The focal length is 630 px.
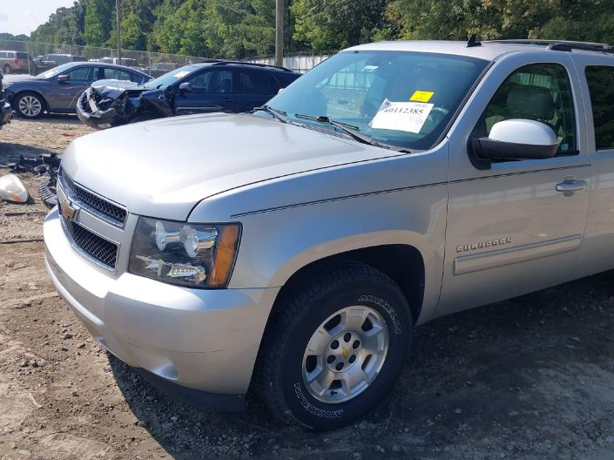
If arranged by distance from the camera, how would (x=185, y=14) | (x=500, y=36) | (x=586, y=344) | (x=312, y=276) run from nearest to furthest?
(x=312, y=276), (x=586, y=344), (x=500, y=36), (x=185, y=14)

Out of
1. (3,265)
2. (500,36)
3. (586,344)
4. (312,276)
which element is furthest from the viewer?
(500,36)

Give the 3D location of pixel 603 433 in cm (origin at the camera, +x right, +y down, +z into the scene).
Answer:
(159, 109, 330)

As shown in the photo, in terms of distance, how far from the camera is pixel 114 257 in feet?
9.52

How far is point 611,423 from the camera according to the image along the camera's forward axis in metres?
3.40

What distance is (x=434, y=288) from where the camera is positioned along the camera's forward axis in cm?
341

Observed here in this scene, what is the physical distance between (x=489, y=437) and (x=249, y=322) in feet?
4.77

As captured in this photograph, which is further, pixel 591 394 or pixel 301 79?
pixel 301 79

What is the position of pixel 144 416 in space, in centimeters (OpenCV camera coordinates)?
(-85, 97, 331)

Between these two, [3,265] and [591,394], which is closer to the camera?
[591,394]

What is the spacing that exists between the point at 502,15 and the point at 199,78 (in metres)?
13.5

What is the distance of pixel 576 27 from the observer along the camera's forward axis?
1508 centimetres

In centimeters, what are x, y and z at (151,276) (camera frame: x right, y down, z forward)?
(-67, 20, 273)

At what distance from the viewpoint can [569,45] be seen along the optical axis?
4291mm

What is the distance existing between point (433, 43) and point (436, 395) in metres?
2.27

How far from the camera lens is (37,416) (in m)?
3.25

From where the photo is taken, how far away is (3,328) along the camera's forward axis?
4.14 metres

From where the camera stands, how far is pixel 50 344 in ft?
13.1

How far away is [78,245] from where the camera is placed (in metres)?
3.23

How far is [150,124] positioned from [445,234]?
2.01 m

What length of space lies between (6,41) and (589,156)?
169 ft

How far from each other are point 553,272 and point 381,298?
1513 millimetres

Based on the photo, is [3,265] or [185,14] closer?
[3,265]
